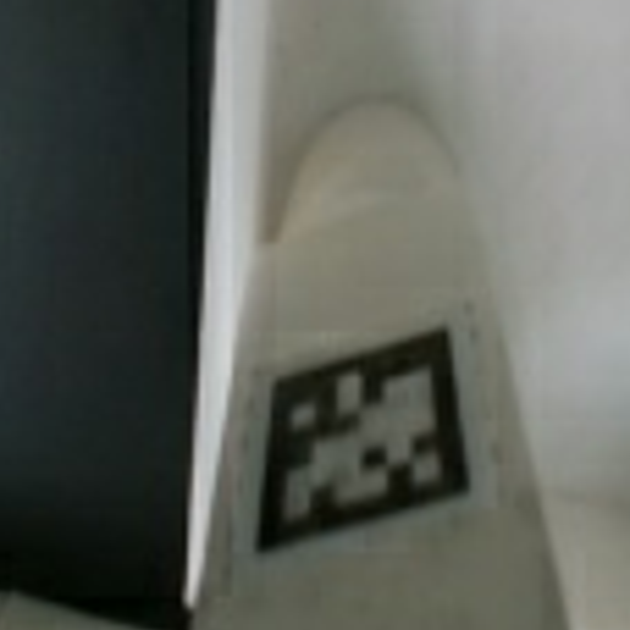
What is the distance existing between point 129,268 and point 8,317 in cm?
2.3

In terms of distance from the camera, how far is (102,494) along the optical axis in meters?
0.161

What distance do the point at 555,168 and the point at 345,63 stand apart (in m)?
0.035

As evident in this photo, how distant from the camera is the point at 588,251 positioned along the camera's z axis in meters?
0.141

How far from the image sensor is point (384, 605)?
70 mm

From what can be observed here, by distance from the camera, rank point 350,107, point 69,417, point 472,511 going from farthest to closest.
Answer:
point 69,417 > point 350,107 > point 472,511

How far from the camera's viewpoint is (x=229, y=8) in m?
0.107

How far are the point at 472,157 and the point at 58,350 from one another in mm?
74

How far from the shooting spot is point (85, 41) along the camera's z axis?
141 millimetres

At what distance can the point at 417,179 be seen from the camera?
124mm

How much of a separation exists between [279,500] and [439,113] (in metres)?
0.065

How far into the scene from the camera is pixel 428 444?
81 mm

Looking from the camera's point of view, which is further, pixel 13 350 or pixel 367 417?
pixel 13 350

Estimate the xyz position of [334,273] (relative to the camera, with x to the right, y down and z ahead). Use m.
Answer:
(0.002, -0.003, 0.108)

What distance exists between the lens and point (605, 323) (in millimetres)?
143

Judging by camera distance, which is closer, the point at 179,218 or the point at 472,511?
the point at 472,511

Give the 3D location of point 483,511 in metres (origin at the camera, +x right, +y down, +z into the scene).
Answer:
(0.014, 0.009, 0.074)

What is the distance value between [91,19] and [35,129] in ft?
0.049

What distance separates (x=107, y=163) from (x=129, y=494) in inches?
1.41

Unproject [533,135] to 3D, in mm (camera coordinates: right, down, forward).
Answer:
(34, -16, 137)

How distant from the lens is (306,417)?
0.089 meters

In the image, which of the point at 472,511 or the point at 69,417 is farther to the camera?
the point at 69,417

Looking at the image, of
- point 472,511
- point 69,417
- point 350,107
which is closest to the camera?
point 472,511
